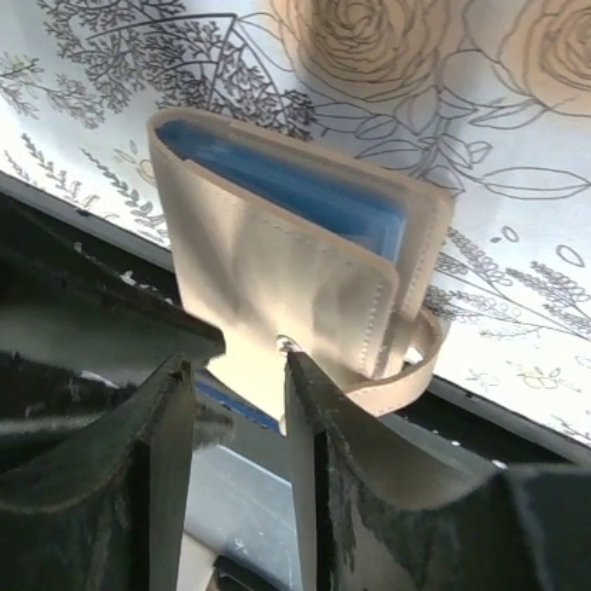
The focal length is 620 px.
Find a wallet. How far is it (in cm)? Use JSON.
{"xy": [305, 229], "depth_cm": 14.1}
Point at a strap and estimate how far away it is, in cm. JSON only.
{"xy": [380, 396], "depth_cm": 17.2}
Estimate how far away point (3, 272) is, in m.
0.140
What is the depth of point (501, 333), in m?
0.163
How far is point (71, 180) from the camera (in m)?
0.221
